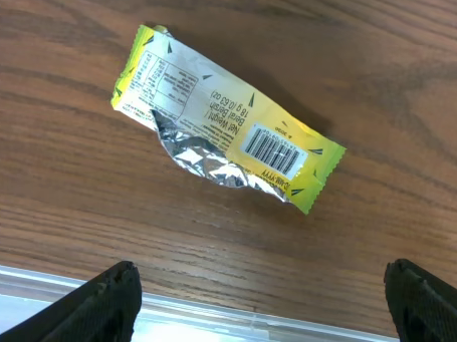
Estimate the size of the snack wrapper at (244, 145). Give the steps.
Physical size ≈ 13.0 cm
Edge pixels: (125, 65), (317, 194)
Apparent size = √((317 - 125)² + (194 - 65)²) = 231 px
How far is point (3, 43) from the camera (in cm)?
18.5
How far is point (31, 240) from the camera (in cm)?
18.5
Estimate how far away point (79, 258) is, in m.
0.187
